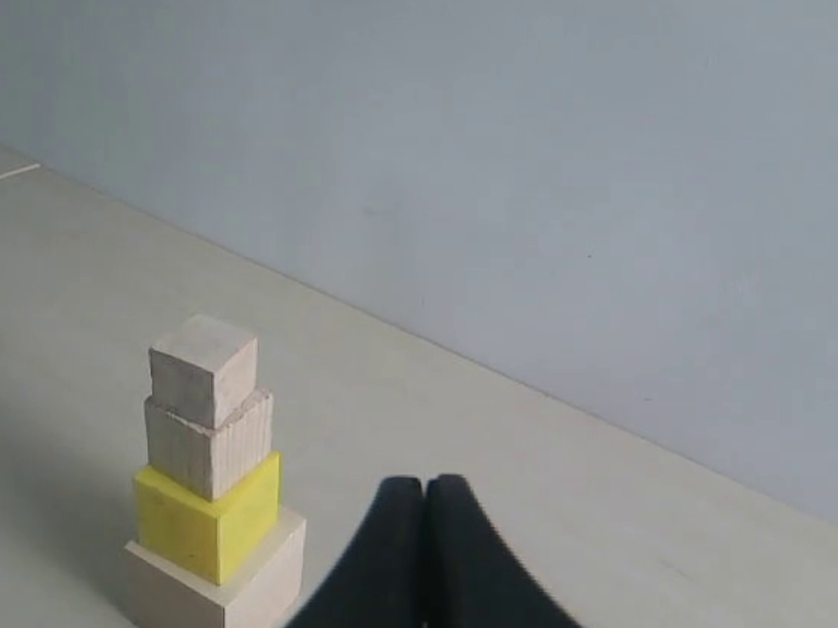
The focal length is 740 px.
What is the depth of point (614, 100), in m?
0.608
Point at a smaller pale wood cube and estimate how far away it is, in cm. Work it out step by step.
Position in the image: (201, 365)
Opposite edges: (151, 349), (252, 389)
Size in pixels = √((252 - 151)² + (389 - 349)²) = 109 px
Physical size ≈ 5.9 cm
Depth = focal length · physical size / size in pixels = 740 · 5.9 / 109 = 40.1 cm
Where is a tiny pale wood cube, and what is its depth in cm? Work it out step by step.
Position in the image: (208, 460)
Opposite edges: (148, 451), (270, 442)
Size in pixels = √((270 - 148)² + (451 - 442)²) = 122 px
Physical size ≈ 6.7 cm
Depth = focal length · physical size / size in pixels = 740 · 6.7 / 122 = 40.6 cm
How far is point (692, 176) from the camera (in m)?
0.602
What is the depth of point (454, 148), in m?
0.703
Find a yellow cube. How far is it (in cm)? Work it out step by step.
Position in the image: (204, 535)
Opposite edges: (139, 526), (276, 515)
Size in pixels = √((276 - 139)² + (526 - 515)²) = 137 px
Physical size ≈ 8.2 cm
Depth = focal length · physical size / size in pixels = 740 · 8.2 / 137 = 44.3 cm
